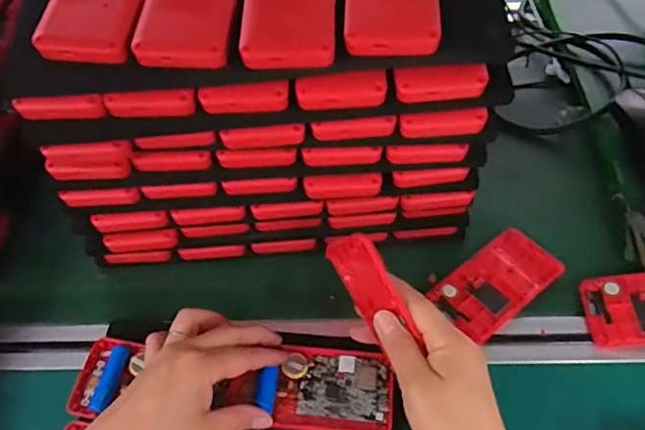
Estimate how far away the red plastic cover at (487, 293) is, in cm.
48.8
